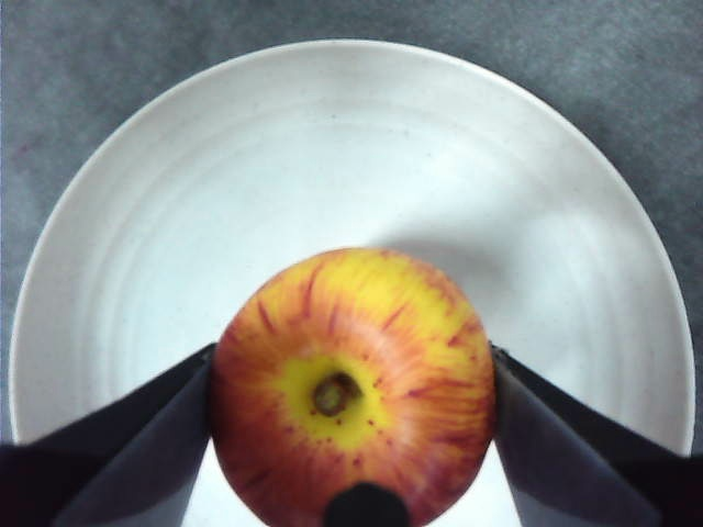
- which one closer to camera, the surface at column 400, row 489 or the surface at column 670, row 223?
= surface at column 400, row 489
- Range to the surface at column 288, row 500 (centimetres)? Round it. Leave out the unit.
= 10
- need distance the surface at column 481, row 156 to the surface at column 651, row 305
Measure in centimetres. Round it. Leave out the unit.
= 6
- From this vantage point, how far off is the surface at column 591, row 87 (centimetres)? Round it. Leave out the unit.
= 16
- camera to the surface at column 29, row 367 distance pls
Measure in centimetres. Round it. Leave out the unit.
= 16
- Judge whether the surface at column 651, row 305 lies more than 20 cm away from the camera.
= No.
